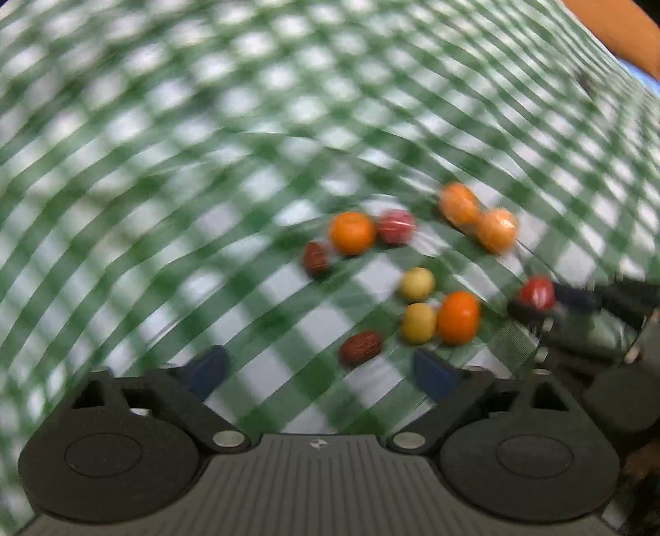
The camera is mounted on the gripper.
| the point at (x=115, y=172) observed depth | 261 mm. |
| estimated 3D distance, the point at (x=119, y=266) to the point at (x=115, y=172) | 103 mm. |
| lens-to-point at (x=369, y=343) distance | 210 mm. |
